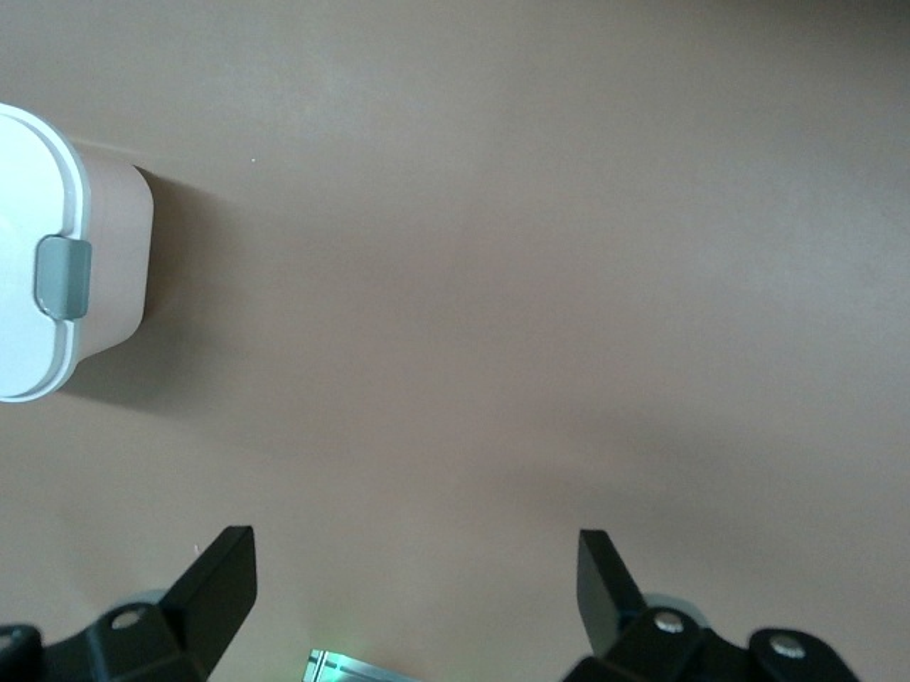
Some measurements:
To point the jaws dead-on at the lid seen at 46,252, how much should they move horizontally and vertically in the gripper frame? Left: 30.6 centimetres / up: 10.0 centimetres
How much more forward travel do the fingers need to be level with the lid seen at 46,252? About 27.5 centimetres
